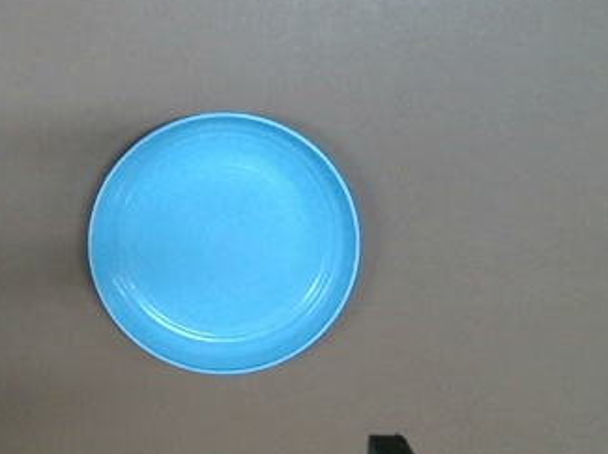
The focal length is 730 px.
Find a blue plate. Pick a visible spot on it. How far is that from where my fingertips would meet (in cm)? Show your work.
Where the fingertips would meet: pixel (157, 447), depth ≈ 16.4 cm
Blue plate: pixel (223, 236), depth ≈ 54.6 cm
Ahead = object depth - fingertip depth = 54.6 - 16.4 = 38.2 cm
Right of the fingertips ≈ 2.5 cm
Down from the fingertips ≈ -2.1 cm
Distance = √(ahead² + right² + down²) = √(38.2² + 2.5² + (-2.1)²) = 38.3 cm
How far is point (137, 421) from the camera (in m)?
0.581
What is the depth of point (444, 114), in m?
0.529
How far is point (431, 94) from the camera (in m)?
0.526
